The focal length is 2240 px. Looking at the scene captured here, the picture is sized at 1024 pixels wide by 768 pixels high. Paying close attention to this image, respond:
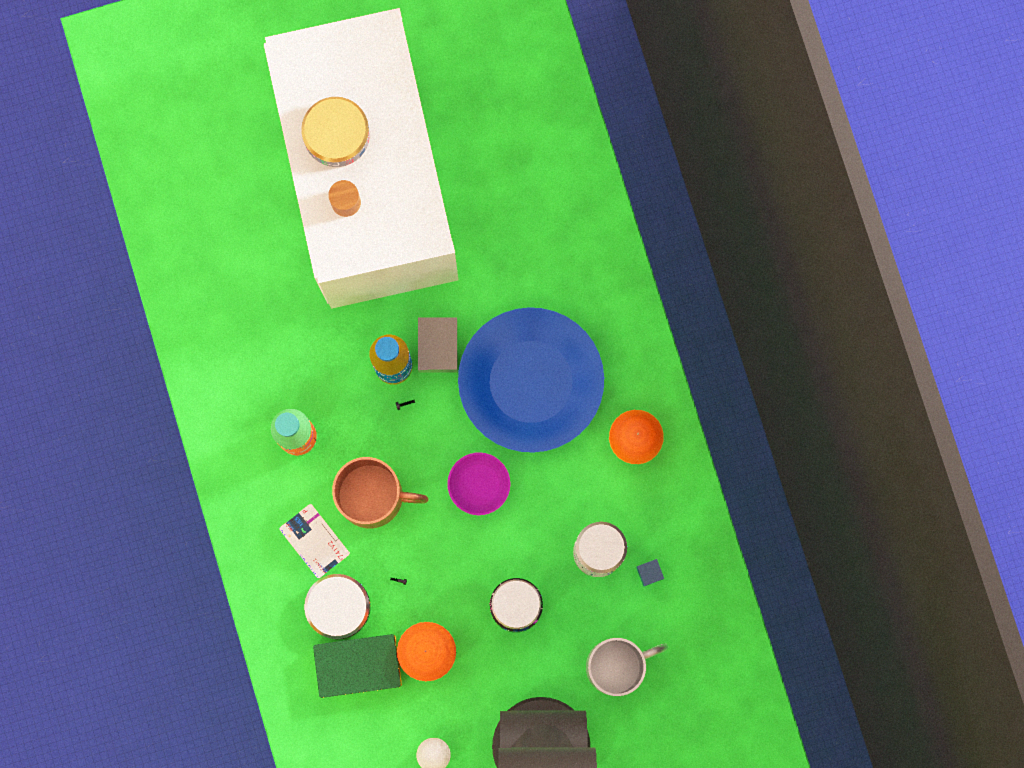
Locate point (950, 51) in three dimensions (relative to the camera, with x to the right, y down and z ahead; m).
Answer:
(0.743, -0.564, 3.789)

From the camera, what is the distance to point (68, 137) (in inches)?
148.41

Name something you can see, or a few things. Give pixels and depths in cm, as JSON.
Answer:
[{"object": "sponge", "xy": [357, 665], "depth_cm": 292.1}, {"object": "bottle", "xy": [294, 432], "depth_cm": 283.8}]

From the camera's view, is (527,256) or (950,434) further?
(527,256)

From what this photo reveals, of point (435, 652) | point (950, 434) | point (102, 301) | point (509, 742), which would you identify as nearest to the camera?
point (950, 434)

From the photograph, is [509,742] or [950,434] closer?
[950,434]

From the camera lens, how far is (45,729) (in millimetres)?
3642

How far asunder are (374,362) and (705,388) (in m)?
0.967

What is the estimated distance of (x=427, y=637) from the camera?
289.4cm

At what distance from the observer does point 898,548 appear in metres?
2.851

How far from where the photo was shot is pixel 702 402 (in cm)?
371.2

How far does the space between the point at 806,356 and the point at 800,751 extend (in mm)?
545

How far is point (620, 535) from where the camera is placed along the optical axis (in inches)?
112.48

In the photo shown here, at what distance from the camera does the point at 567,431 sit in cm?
297.8

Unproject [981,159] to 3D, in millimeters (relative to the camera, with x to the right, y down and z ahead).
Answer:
(791, -378, 3765)

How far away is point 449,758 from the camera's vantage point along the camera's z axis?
2.913 metres

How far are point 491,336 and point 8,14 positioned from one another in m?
1.282

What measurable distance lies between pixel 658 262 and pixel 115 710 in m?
1.160
